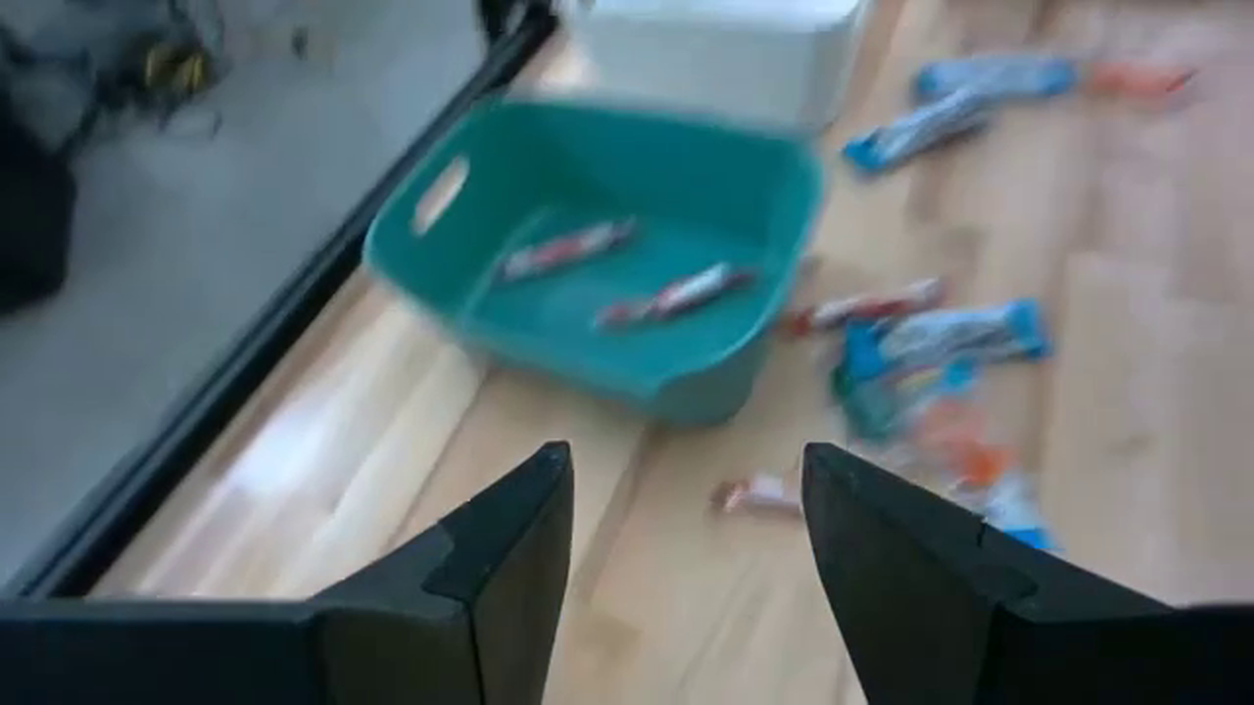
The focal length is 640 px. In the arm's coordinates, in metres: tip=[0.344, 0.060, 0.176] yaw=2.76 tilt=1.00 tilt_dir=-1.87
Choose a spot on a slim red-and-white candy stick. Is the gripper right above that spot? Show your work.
Slim red-and-white candy stick: at (590, 241)
Going straight down, the gripper lands at: (722, 673)
Error right in the image ≈ -0.057 m
Error up in the image ≈ 0.229 m
Image right, in the arm's axes = (cos(yaw), sin(yaw)) = (cos(2.76), sin(2.76)) = (-0.928, 0.372)
Image up, in the arm's axes = (-sin(yaw), cos(yaw)) = (-0.372, -0.928)
Move = error right × image right + error up × image up = -0.057 × (-0.928, 0.372) + 0.229 × (-0.372, -0.928) = (-0.032, -0.234) m
New position = tip + move = (0.344, 0.060) + (-0.032, -0.234) = (0.312, -0.174) m
Length of the move = √((-0.032)² + (-0.234)²) = 0.236 m
Lined up (within 0.02 m)? 0.236 ≥ 0.02, so no
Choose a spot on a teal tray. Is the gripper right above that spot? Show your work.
Teal tray: at (551, 167)
Going straight down, the gripper lands at: (722, 673)
Error right in the image ≈ -0.078 m
Error up in the image ≈ 0.273 m
Image right, in the arm's axes = (cos(yaw), sin(yaw)) = (cos(2.76), sin(2.76)) = (-0.928, 0.372)
Image up, in the arm's axes = (-sin(yaw), cos(yaw)) = (-0.372, -0.928)
Move = error right × image right + error up × image up = -0.078 × (-0.928, 0.372) + 0.273 × (-0.372, -0.928) = (-0.029, -0.282) m
New position = tip + move = (0.344, 0.060) + (-0.029, -0.282) = (0.315, -0.222) m
Length of the move = √((-0.029)² + (-0.282)²) = 0.283 m
Lined up (within 0.02 m)? 0.283 ≥ 0.02, so no
